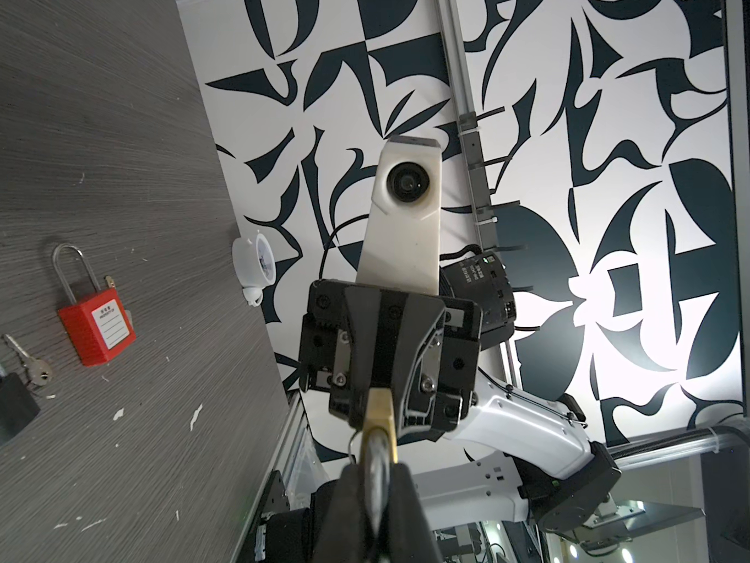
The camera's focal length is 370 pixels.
Input: Which side of the fingers is the small key at 37,366 on, and how far over? Roughly is fine.
Output: 22 centimeters to the left.
Input: gripper pushed 30 centimeters where it points... still short of the small key at 37,366?
Output: No.
Input: Tell me how much farther the gripper must advance to line up with the black padlock. Roughly is fine.
Output: About 10 centimeters.
Input: What's the left-right separation from the fingertips to the black padlock? Roughly is fine.
Output: 21 centimeters to the left.
